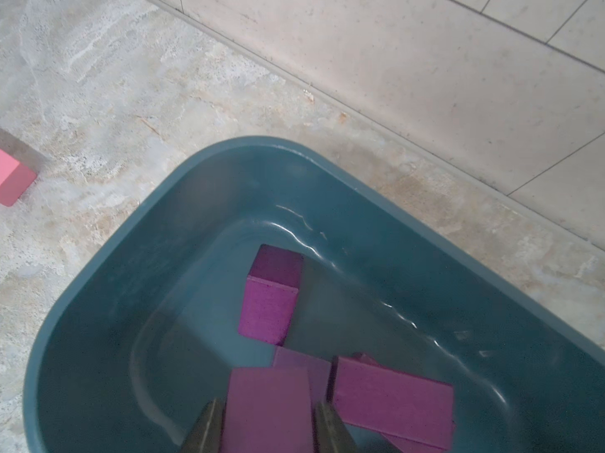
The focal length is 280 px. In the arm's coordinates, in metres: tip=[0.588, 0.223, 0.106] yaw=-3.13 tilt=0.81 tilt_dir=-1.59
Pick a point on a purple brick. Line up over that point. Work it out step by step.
Purple brick: at (268, 440)
Going straight down, the gripper lands at: (273, 407)
Gap right in the picture ≈ -0.002 m
Gap up in the picture ≈ -0.004 m
Picture right, in the arm's axes = (cos(yaw), sin(yaw)) = (cos(-3.13), sin(-3.13)) = (-1.000, -0.012)
Picture up, in the arm's axes = (-sin(yaw), cos(yaw)) = (0.012, -1.000)
Move = gap right × picture right + gap up × picture up = -0.002 × (-1.000, -0.012) + (-0.004) × (0.012, -1.000) = (0.002, 0.004) m
Goal = tip + move = (0.588, 0.223) + (0.002, 0.004) = (0.590, 0.227) m
Length of the move = √(0.002² + 0.004²) = 0.004 m
Already lined up (within 0.02 m)? 0.004 < 0.02, so yes
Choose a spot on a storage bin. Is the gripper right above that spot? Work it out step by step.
Storage bin: at (123, 272)
Going straight down, the gripper lands at: (273, 407)
Gap right in the picture ≈ -0.071 m
Gap up in the picture ≈ 0.050 m
Picture right, in the arm's axes = (cos(yaw), sin(yaw)) = (cos(-3.13), sin(-3.13)) = (-1.000, -0.012)
Picture up, in the arm's axes = (-sin(yaw), cos(yaw)) = (0.012, -1.000)
Move = gap right × picture right + gap up × picture up = -0.071 × (-1.000, -0.012) + 0.050 × (0.012, -1.000) = (0.072, -0.049) m
Goal = tip + move = (0.588, 0.223) + (0.072, -0.049) = (0.660, 0.174) m
Length of the move = √(0.072² + (-0.049)²) = 0.087 m
Lined up (within 0.02 m)? 0.087 ≥ 0.02, so no
